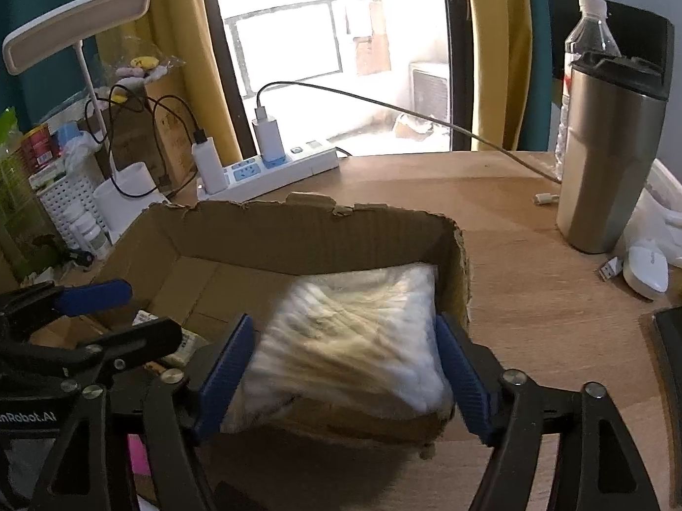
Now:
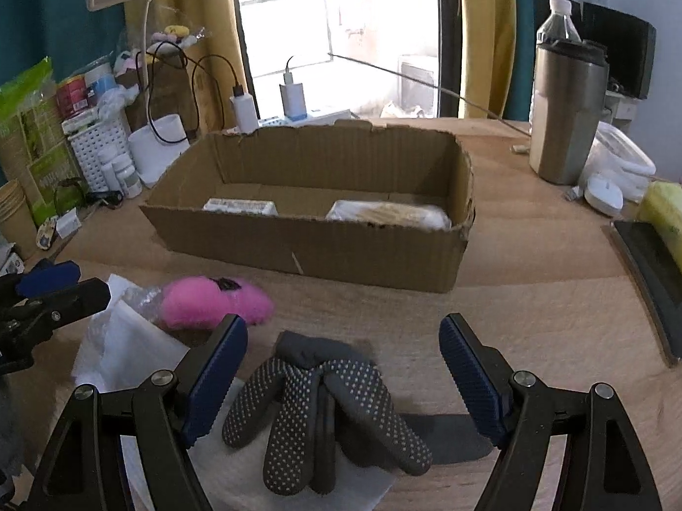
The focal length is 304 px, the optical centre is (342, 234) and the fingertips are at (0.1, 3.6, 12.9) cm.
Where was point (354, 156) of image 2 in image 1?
[318, 239]
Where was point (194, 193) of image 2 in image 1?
[143, 276]
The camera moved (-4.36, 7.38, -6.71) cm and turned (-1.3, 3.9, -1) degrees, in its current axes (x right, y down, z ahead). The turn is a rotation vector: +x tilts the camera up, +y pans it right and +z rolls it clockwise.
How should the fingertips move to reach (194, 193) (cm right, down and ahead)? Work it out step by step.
In image 1: (143, 276)
Lens distortion: too large to triangulate
Depth ≈ 29.1 cm
Right of the camera ≈ -15.6 cm
Down from the camera ≈ -4.3 cm
From the fingertips = (right, down, depth) - fingertips = (-15.6, -4.3, 29.1) - (0.1, 3.6, 12.9) = (-15.7, -7.9, 16.2) cm
Between the fingers? no
